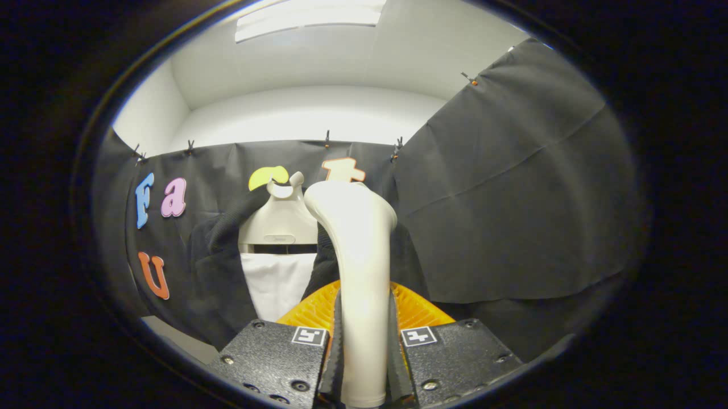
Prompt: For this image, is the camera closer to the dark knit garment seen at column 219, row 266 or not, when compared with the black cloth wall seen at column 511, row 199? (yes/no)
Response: Yes.

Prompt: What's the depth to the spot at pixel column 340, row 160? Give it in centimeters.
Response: 82.4 centimetres.

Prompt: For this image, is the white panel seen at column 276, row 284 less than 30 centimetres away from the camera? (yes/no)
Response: Yes.

